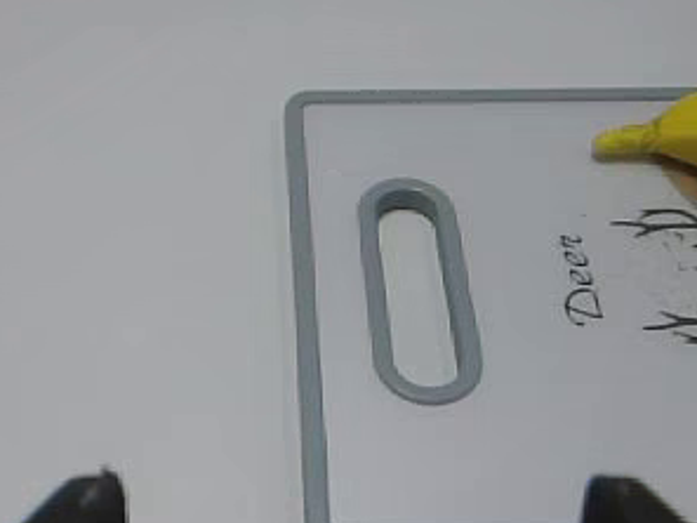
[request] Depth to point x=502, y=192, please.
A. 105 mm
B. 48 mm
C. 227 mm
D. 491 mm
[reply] D
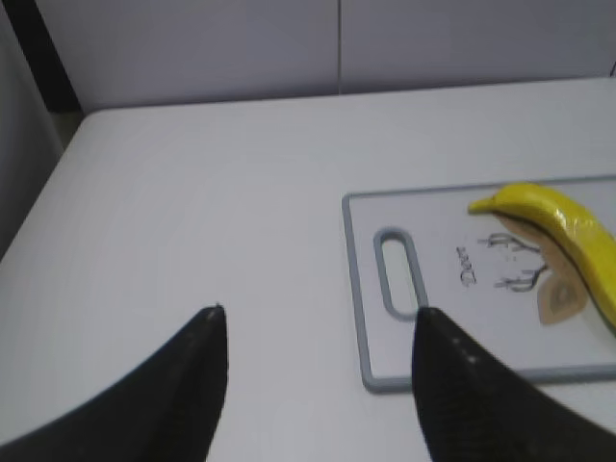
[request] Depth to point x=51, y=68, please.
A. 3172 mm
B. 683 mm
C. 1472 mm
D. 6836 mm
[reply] B
